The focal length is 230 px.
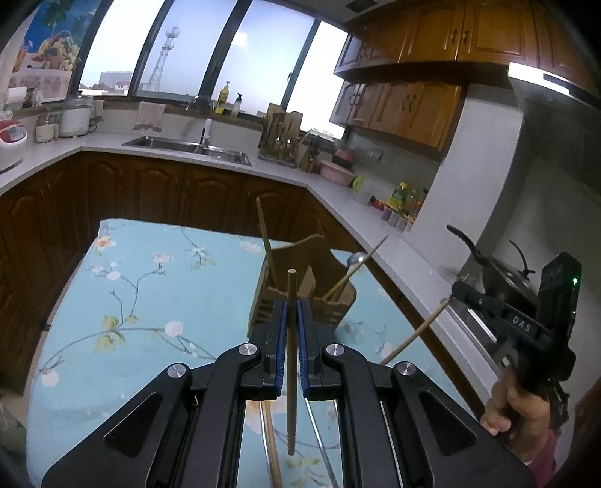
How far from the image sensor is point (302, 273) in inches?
14.91

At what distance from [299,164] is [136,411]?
183.2 cm

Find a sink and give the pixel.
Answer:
(188, 146)

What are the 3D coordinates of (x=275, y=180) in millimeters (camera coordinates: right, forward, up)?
(-78, 1300, 380)

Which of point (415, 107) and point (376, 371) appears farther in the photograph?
point (415, 107)

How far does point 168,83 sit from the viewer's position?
4.330ft

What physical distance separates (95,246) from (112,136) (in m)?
1.336

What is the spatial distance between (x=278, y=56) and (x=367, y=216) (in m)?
1.546

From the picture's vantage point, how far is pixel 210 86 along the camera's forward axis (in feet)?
4.732

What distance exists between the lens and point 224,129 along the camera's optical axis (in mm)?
1521

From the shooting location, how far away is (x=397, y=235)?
1046mm

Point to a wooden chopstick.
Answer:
(291,360)

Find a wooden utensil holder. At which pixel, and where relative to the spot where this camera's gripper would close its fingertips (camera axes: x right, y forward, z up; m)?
[331, 289], offset (0.071, 0.252, -0.037)

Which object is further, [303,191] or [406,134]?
[303,191]

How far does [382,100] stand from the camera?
3.773ft

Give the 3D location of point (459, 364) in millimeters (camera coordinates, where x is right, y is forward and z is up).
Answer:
(410, 393, -285)

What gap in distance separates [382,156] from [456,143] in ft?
2.660

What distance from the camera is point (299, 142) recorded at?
5.135 feet

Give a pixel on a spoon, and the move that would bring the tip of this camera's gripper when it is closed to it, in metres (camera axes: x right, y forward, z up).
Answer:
(355, 259), offset (0.112, 0.251, 0.013)

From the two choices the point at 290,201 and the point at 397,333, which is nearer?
the point at 397,333

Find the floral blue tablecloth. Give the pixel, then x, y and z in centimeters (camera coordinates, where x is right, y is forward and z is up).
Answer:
(143, 285), at (-27.5, 37.1, -7.4)

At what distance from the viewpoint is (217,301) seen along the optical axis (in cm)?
41.5
